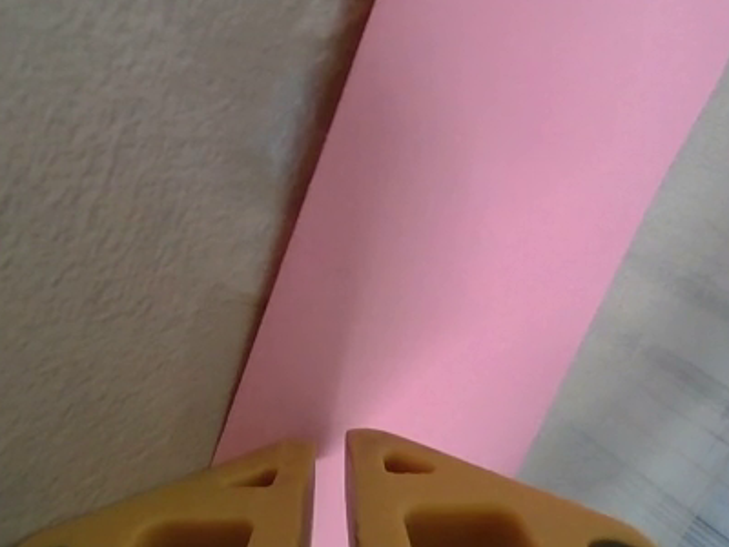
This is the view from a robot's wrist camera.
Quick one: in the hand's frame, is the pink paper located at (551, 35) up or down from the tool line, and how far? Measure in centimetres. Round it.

Move 5 centimetres up.

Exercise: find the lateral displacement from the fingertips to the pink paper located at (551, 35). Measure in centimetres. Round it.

My estimate is 3 centimetres to the right.

